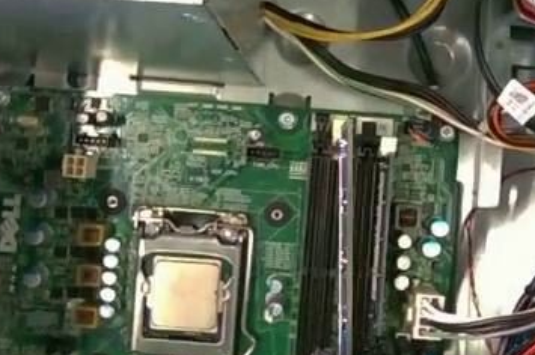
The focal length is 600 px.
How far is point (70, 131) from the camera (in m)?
0.27
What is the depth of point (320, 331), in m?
0.27
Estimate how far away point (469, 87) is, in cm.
28.4
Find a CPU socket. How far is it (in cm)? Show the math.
Position in the image: (195, 253)
Endpoints: (134, 288), (248, 291)
Size in the image = sqrt((248 - 134)**2 + (291 - 288)**2) = 114 px
Real size ~ 5.1 cm
Depth = focal length * real size / size in the image = 600 * 5.1 / 114 = 26.8 cm
